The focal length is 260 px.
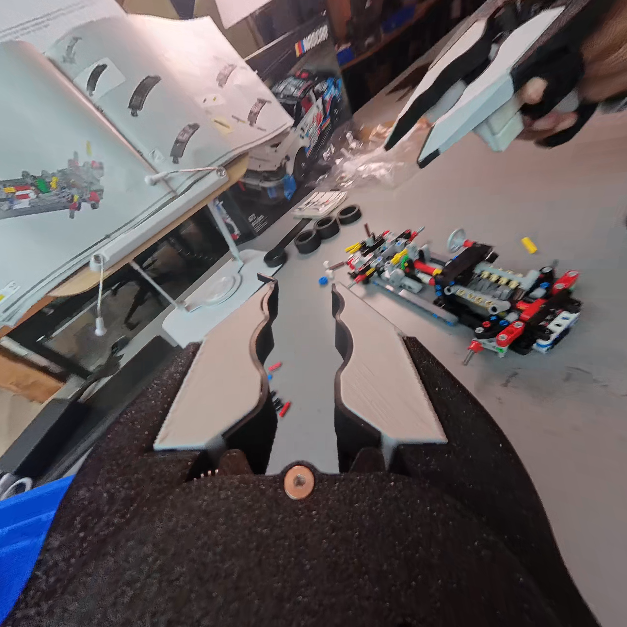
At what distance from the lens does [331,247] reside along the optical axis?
1.433 feet

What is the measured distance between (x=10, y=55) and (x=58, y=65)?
0.040 meters

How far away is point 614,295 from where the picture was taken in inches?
8.29

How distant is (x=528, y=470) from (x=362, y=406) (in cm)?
16.9

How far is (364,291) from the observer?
334 millimetres

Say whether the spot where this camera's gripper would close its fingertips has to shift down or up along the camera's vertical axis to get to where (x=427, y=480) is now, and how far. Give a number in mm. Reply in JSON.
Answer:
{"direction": "down", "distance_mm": 50}

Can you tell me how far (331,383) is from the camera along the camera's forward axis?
264 millimetres

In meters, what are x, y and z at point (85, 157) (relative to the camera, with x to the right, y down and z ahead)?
(-0.264, -0.180, 0.304)

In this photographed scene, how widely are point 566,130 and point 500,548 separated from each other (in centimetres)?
31.9

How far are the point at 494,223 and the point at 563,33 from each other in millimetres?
191

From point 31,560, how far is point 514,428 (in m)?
0.426

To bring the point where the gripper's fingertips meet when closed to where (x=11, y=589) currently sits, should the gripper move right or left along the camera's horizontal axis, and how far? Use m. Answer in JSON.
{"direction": "left", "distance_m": 0.285}

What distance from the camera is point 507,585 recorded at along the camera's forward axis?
4.0 cm

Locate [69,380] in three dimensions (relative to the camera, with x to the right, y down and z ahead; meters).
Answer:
(-1.865, 0.516, 2.013)

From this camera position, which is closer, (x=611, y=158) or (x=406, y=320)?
(x=406, y=320)

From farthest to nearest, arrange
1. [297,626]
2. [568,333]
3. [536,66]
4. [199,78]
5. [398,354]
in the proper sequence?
[199,78], [568,333], [536,66], [398,354], [297,626]

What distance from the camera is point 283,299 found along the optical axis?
1.293ft

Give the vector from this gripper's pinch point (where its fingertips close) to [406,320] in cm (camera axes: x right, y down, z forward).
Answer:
(9.8, 2.2, 12.6)

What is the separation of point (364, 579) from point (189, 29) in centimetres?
60.1

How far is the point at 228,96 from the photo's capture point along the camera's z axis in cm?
39.9

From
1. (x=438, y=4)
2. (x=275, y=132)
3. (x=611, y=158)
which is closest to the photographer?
(x=611, y=158)

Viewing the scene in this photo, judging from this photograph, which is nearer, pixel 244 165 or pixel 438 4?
pixel 244 165

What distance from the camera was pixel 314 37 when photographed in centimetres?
53.1

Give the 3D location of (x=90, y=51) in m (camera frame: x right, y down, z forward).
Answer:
(-0.258, -0.304, 0.305)

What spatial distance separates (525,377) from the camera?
0.651 ft

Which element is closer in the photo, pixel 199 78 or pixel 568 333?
pixel 568 333

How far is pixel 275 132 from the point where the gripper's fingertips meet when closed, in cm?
40.6
